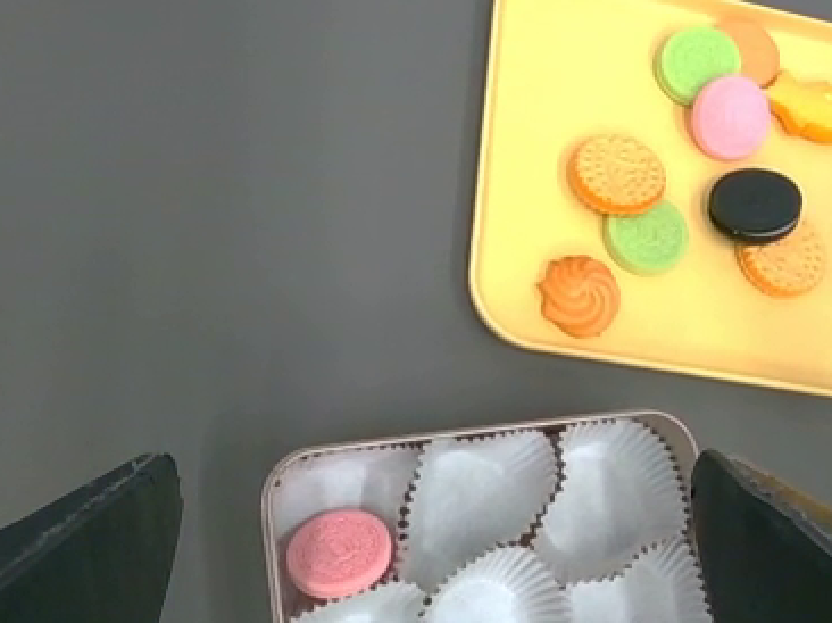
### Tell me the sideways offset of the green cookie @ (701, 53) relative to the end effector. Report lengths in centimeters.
Best guess: 14.3 centimeters right.

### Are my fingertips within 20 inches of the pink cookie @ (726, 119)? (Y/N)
Y

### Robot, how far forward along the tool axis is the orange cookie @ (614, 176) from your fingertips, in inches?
About 10.8 inches.

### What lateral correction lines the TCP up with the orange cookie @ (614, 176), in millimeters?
From here, 90 millimeters right.

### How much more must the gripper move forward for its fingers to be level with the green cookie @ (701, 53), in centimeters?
About 35.2 centimeters along the axis.

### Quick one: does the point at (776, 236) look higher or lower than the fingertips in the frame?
In the frame, the point at (776, 236) appears higher than the fingertips.

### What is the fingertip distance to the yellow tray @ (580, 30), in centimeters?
It measures 38.7 centimeters.

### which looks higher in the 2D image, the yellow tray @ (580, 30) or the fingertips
The yellow tray @ (580, 30) is higher in the 2D image.

